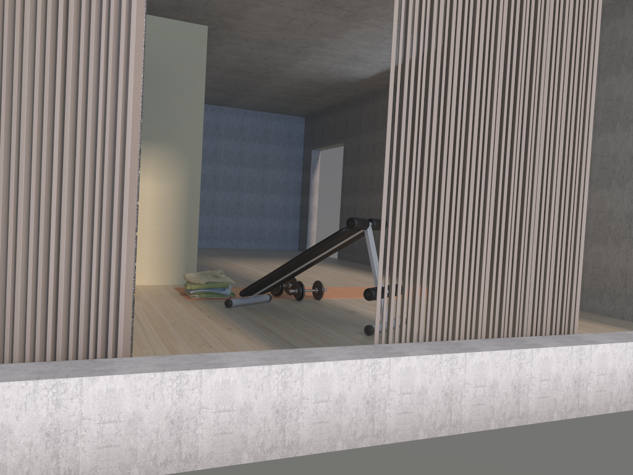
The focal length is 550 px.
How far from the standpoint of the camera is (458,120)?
2243mm

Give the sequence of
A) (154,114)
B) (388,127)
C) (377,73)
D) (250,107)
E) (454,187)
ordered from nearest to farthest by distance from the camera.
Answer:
(388,127), (454,187), (154,114), (377,73), (250,107)

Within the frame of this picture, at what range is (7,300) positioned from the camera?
1.63 m

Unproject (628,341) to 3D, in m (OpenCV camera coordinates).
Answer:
(1.39, 0.46, 2.44)

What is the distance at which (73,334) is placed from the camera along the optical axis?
171 cm

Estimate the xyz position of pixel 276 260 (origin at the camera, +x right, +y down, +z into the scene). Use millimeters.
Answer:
(-649, 361, 8781)

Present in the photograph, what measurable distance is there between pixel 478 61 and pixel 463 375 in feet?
4.18

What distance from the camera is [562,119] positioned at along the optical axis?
8.13ft

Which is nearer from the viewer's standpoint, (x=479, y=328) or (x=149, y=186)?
(x=479, y=328)

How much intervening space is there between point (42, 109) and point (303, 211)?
31.6ft

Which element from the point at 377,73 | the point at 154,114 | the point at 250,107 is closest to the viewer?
the point at 154,114

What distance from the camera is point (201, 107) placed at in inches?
209

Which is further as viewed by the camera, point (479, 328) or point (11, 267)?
point (479, 328)

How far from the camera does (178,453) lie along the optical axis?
165 centimetres

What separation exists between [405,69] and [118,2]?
3.46ft

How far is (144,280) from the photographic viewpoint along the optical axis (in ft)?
17.0

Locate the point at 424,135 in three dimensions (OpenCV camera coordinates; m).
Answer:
(0.44, -0.41, 2.21)

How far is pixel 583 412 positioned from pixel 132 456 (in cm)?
184

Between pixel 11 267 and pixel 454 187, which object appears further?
pixel 454 187

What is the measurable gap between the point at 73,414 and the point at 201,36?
449 cm

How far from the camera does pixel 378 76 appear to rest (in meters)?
7.78

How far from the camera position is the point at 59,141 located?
1.66 m

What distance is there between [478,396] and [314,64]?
6021mm
